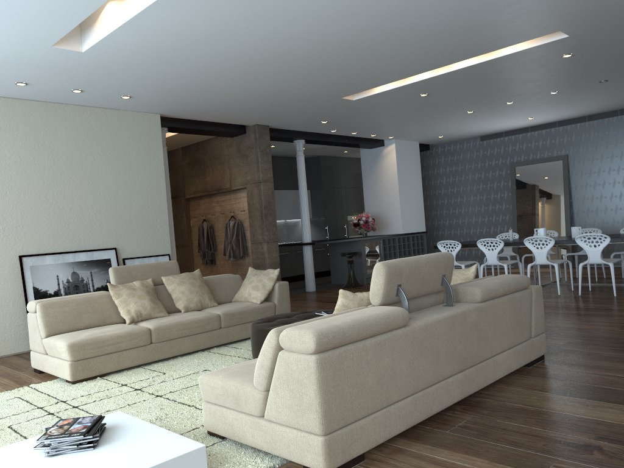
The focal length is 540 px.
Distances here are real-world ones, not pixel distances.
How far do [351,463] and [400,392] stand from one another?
1.53ft

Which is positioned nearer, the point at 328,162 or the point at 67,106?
the point at 67,106

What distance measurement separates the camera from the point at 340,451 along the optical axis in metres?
2.53

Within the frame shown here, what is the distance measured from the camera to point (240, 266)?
9710mm

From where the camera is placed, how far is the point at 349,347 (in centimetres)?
262

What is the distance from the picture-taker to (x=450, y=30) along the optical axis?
17.2ft

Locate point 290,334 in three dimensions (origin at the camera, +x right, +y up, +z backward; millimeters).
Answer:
(-100, -481, -2579)

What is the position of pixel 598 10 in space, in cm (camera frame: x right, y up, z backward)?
(267, 209, -504)

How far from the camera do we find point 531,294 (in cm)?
414

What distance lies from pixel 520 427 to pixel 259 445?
55.7 inches

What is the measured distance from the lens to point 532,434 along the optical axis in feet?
9.31

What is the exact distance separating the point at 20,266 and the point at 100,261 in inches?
37.4

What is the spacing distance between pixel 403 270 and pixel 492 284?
0.87m

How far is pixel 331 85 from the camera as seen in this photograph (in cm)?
691

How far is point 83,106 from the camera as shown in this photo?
696 centimetres

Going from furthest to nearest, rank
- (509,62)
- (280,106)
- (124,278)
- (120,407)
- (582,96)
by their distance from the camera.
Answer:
(582,96) → (280,106) → (509,62) → (124,278) → (120,407)

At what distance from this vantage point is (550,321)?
572 cm

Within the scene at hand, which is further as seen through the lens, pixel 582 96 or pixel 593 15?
pixel 582 96

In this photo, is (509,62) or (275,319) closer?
(275,319)

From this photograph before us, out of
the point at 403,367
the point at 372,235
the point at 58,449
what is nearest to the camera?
the point at 58,449

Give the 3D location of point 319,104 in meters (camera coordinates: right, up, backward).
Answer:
(0.10, 1.90, -7.93)

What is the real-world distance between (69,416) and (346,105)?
5.90m

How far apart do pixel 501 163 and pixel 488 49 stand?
6.42 metres
